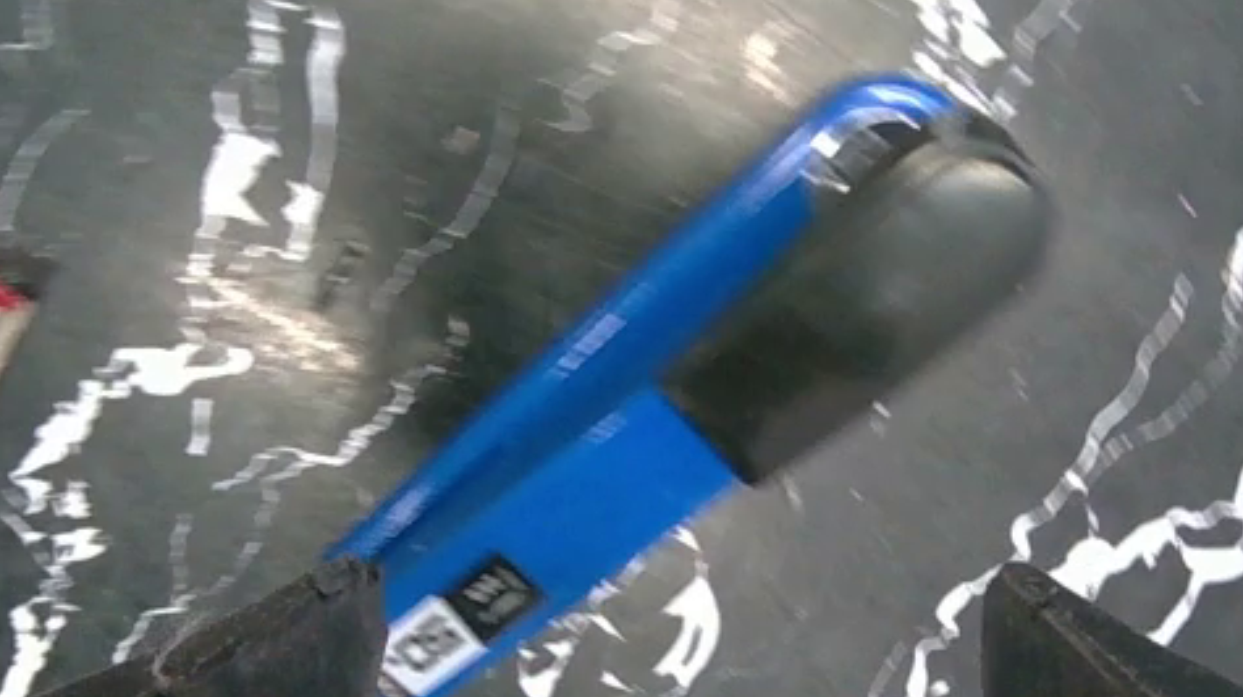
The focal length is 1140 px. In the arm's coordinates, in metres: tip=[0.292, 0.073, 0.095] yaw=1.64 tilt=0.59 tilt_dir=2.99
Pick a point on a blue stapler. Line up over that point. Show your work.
Blue stapler: at (874, 229)
Spot straight below the gripper: (649, 493)
Error right in the image ≈ 0.034 m
Error up in the image ≈ 0.043 m
Image right, in the arm's axes = (cos(yaw), sin(yaw)) = (cos(1.64), sin(1.64)) = (-0.069, 0.998)
Image up, in the arm's axes = (-sin(yaw), cos(yaw)) = (-0.998, -0.069)
Move = error right * image right + error up * image up = 0.034 * (-0.069, 0.998) + 0.043 * (-0.998, -0.069) = (-0.045, 0.031) m
Goal = tip + move = (0.292, 0.073) + (-0.045, 0.031) = (0.247, 0.104) m
Length of the move = sqrt((-0.045)^2 + 0.031^2) = 0.055 m
Lined up already (within 0.02 m)? 0.055 >= 0.02, so no
